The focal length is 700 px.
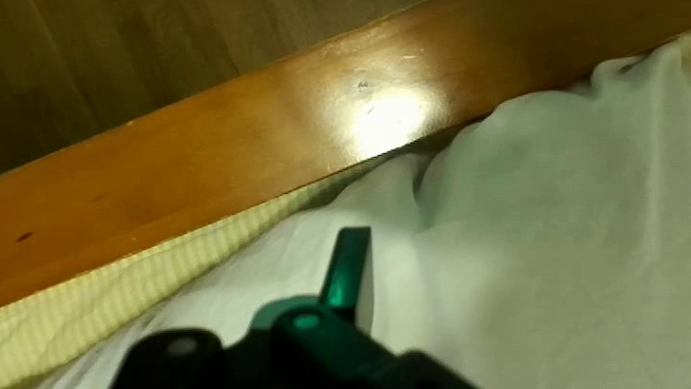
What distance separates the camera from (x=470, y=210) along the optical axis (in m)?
0.282

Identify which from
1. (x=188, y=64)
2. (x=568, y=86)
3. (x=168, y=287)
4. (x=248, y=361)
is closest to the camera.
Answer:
(x=248, y=361)

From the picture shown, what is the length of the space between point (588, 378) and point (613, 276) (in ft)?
0.137

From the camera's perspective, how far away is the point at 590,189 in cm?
28.4

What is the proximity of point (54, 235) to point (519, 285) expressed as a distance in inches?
9.74

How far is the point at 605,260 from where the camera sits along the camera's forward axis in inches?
10.86

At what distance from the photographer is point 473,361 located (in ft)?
0.897

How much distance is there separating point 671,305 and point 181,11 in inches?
43.65

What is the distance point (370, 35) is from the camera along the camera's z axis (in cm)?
34.9

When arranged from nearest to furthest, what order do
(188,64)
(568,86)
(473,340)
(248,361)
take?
(248,361), (473,340), (568,86), (188,64)

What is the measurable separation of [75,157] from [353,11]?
88.2 centimetres

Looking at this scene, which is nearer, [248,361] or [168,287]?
[248,361]

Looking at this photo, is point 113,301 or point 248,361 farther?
point 113,301

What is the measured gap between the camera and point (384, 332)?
0.928ft

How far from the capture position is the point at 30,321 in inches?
19.99

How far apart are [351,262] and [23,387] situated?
444 millimetres

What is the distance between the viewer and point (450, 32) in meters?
0.343

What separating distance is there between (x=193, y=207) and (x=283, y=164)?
0.173 ft

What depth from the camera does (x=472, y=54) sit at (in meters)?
0.343

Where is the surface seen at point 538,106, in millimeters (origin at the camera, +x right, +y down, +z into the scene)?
(89, -41, 314)

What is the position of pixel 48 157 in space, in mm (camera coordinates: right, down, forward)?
(-151, -20, 382)

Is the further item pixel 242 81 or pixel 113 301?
pixel 113 301

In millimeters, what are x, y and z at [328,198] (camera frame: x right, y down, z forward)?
(-9, 2, 387)
